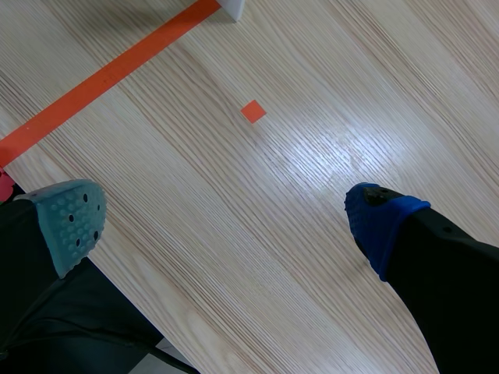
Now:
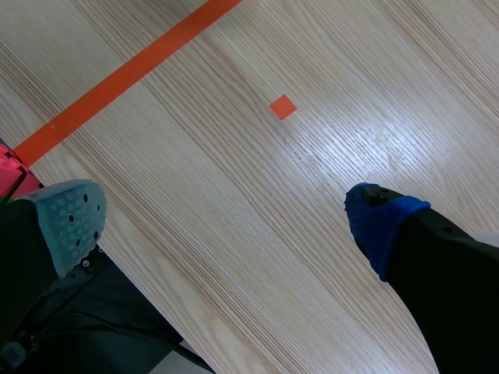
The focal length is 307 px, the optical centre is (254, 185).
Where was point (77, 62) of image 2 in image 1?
[54, 66]
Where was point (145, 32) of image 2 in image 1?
[121, 39]
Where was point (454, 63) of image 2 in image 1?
[407, 74]
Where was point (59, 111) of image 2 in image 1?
[35, 113]
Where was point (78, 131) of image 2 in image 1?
[54, 132]
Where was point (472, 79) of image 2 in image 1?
[422, 89]
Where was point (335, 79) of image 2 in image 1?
[301, 87]
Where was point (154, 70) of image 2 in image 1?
[130, 75]
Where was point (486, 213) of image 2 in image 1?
[438, 208]
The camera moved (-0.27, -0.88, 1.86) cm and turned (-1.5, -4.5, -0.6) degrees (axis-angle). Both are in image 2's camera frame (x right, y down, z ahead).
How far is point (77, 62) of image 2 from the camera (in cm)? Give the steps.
Same point in image 1: (54, 66)
Lens distortion: small
Corrected for the turn = (54, 66) rotated by (1.5, 4.5, 0.6) degrees = (86, 60)
Shift in x = 86 - 77 = 9 px, too small to triangulate
Depth ≈ 27.3 cm
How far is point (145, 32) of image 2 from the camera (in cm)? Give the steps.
Same point in image 1: (121, 39)
Lens distortion: small
Corrected for the turn = (121, 39) rotated by (1.5, 4.5, 0.6) degrees = (149, 32)
Shift in x = 149 - 145 = 4 px, too small to triangulate
Depth ≈ 28.3 cm
